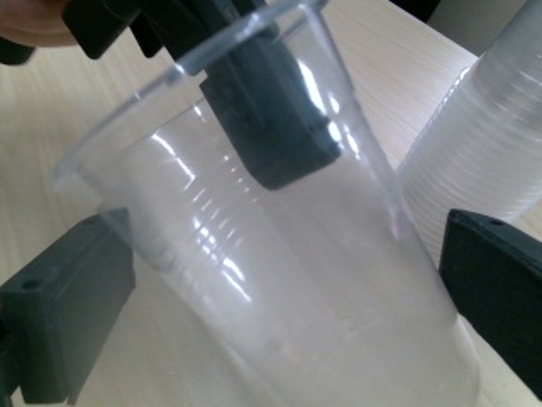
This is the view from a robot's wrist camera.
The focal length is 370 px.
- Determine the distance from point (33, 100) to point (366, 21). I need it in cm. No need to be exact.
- roughly 41 cm
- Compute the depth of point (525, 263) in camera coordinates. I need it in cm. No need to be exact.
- roughly 7 cm
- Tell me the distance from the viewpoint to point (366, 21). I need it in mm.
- roughly 485 mm
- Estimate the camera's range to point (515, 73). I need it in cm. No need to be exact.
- roughly 17 cm
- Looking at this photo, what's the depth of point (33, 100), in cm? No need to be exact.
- roughly 24 cm
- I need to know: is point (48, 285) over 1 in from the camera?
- yep
